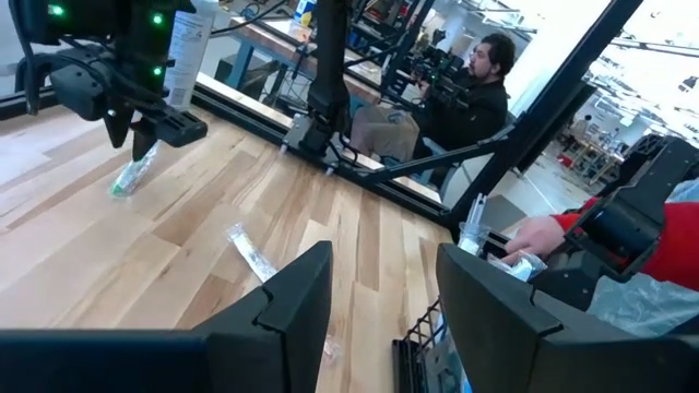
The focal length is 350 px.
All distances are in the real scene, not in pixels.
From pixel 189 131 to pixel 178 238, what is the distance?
0.130m

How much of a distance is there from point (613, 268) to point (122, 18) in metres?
0.552

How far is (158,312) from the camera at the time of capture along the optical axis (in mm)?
343

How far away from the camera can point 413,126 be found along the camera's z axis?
2152 millimetres

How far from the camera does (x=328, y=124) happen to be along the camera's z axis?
2.403ft

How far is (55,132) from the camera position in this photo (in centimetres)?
47.4

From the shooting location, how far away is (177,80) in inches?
24.28

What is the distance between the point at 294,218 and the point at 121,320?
28.9 centimetres

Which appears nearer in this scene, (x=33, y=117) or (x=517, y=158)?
(x=33, y=117)

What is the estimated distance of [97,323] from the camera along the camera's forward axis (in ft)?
1.015

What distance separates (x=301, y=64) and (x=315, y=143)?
111.1cm

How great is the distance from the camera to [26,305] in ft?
0.971

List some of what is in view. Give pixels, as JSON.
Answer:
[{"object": "person", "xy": [474, 93]}]

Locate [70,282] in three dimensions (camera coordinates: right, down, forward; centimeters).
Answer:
(-26.3, 7.7, 32.7)

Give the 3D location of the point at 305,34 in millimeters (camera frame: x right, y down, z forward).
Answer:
(-264, -931, 1985)

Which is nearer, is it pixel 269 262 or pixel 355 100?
pixel 269 262

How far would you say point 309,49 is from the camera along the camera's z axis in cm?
176.7

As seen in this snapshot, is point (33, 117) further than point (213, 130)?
No
